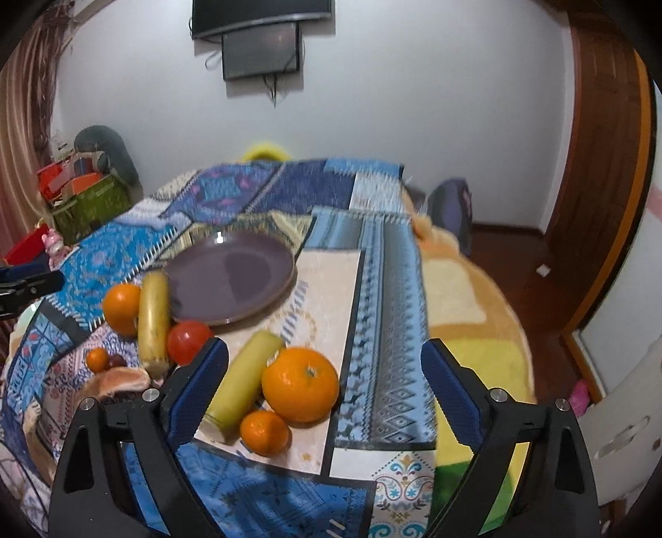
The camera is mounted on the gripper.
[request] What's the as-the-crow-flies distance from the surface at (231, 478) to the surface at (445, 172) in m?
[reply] A string stretched from the surface at (231, 478) to the surface at (445, 172) would measure 1.632 metres.
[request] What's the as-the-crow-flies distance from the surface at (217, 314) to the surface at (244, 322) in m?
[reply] A string stretched from the surface at (217, 314) to the surface at (244, 322) would measure 0.033 metres.
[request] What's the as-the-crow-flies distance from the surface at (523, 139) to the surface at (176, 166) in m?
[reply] A string stretched from the surface at (523, 139) to the surface at (176, 166) would measure 2.233 metres.
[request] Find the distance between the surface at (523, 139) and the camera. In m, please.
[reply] The camera depth at the surface at (523, 139) is 1.118 metres.
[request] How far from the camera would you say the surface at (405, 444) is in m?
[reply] Measured from the camera, the surface at (405, 444) is 0.163 metres away.
